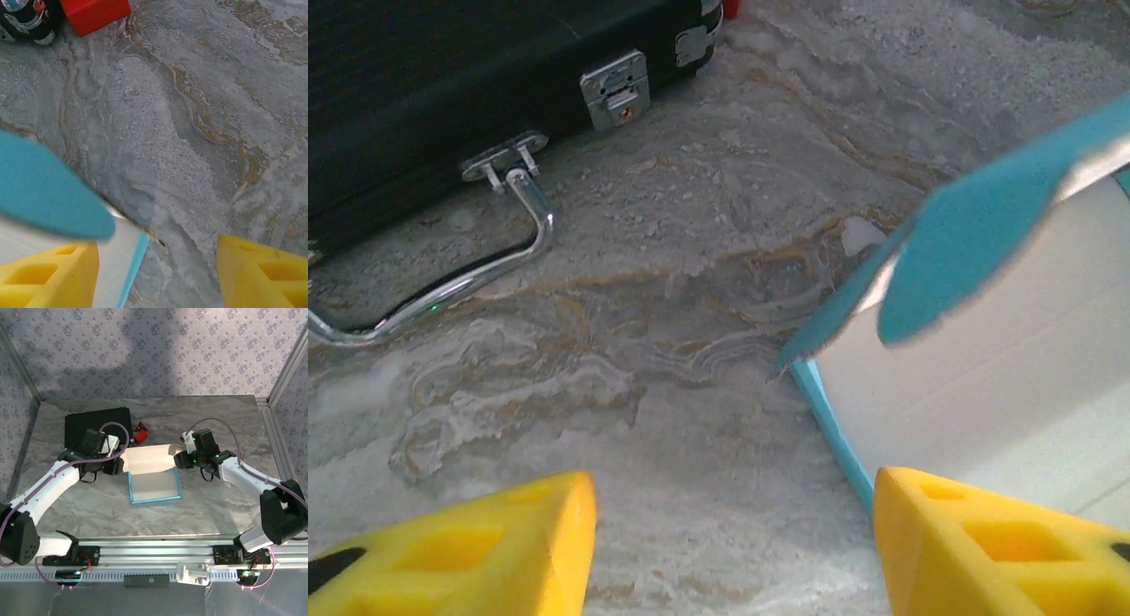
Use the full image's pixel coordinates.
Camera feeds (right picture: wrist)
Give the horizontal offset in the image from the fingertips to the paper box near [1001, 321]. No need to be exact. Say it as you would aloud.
Right by thirteen centimetres.

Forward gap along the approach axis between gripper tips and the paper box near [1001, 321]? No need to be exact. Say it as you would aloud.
Fifteen centimetres.

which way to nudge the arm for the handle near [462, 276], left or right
Left.

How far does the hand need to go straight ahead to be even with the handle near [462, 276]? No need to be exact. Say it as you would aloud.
Twelve centimetres.

